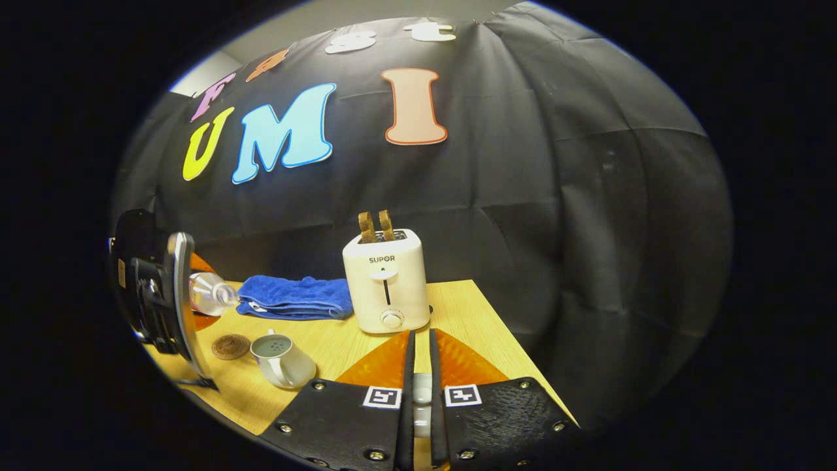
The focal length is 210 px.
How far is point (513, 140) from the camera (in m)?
0.446
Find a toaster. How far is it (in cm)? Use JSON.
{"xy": [384, 262], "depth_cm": 28.7}
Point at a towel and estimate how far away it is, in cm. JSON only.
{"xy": [277, 298], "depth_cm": 37.6}
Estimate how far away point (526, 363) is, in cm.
19.6
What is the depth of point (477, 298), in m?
0.416
